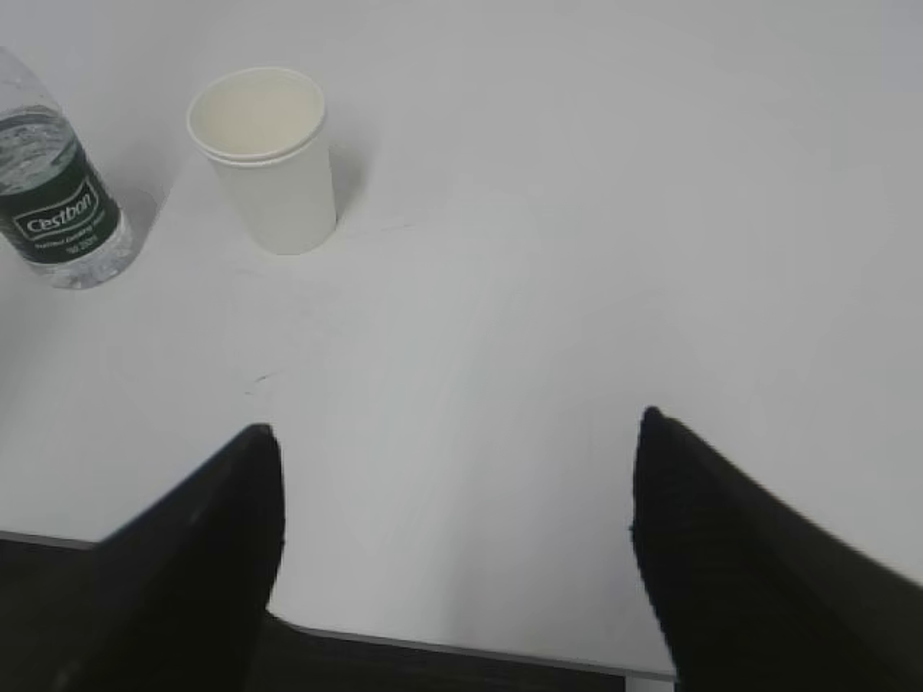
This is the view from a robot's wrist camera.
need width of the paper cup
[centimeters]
Approximately 6.2 cm.
